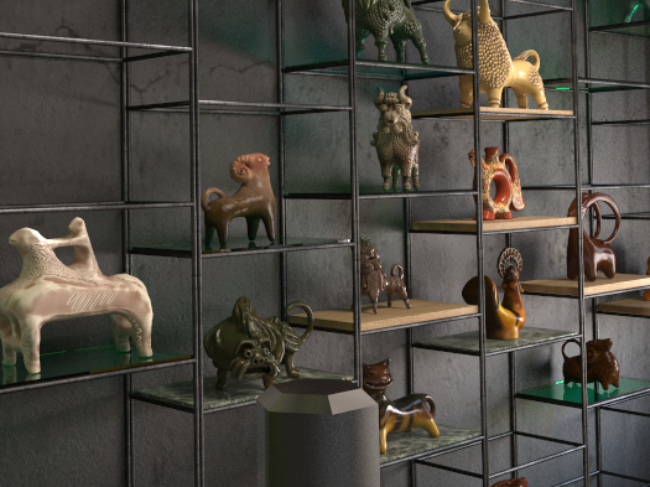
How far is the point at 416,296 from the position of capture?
3.31 metres

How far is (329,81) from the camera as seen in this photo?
3028 mm

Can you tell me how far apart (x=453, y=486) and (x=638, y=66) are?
1.78 metres

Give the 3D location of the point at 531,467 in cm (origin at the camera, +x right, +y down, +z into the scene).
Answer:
(68, 73, 374)

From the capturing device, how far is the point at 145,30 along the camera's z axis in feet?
8.48

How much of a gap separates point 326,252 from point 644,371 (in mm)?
1754

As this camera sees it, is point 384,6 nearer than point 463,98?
Yes

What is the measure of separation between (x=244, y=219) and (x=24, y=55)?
743 mm

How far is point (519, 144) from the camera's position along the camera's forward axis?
12.0ft

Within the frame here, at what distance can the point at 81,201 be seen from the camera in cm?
248

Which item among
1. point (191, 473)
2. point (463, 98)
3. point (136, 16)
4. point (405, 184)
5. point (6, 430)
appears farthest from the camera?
point (463, 98)

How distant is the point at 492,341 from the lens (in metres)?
3.29

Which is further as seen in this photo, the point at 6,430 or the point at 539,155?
the point at 539,155

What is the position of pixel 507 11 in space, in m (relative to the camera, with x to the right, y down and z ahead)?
(0.60, -0.77, 3.59)

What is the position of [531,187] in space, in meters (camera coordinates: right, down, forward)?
(0.66, -0.18, 3.55)

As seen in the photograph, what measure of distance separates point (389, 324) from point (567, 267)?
1054 millimetres

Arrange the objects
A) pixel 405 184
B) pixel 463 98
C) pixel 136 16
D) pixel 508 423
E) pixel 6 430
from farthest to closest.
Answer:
pixel 508 423, pixel 463 98, pixel 405 184, pixel 136 16, pixel 6 430

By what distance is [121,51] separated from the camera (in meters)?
2.53

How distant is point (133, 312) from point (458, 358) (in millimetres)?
1408

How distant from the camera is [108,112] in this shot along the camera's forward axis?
252cm

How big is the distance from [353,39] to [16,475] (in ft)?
4.21

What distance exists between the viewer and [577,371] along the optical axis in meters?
3.72

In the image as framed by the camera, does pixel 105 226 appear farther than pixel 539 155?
No
